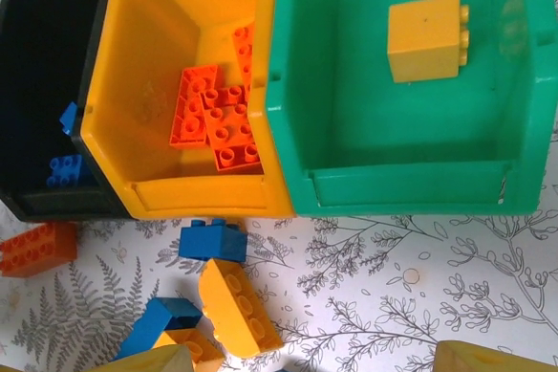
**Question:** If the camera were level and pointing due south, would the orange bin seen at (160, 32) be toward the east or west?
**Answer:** East.

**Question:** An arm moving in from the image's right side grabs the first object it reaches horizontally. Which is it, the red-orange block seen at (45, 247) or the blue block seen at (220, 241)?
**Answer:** The blue block.

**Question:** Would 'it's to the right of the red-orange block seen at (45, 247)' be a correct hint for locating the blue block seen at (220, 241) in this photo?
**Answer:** Yes.

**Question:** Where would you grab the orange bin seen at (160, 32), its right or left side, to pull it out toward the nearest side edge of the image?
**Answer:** Left.

